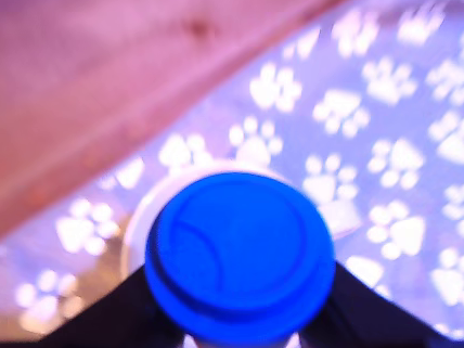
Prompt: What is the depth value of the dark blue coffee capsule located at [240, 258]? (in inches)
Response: 3in

